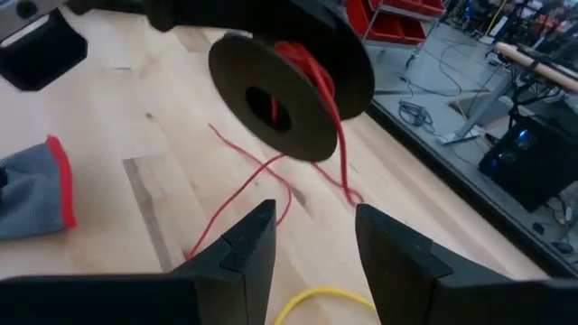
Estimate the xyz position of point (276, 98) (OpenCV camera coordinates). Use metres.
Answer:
(-0.006, -0.027, 0.122)

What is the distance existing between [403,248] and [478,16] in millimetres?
5579

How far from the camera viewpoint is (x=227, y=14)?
0.394 feet

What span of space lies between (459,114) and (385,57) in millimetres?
1138

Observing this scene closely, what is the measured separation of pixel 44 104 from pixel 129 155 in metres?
0.097

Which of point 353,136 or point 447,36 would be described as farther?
point 447,36

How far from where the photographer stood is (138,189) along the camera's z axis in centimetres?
23.2

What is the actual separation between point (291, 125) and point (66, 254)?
0.548 feet

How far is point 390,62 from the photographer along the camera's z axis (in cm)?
344.4

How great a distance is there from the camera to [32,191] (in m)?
0.183

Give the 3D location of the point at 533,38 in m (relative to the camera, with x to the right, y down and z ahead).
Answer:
(3.170, -1.638, 3.774)

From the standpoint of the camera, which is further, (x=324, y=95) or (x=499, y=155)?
(x=499, y=155)

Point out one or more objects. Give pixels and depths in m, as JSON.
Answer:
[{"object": "black spool", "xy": [282, 102], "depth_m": 0.120}]

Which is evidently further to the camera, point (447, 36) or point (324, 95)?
point (447, 36)

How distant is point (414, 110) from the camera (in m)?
2.599

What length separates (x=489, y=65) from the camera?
4.473 meters

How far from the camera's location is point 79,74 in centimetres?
31.0

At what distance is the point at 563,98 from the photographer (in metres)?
1.865
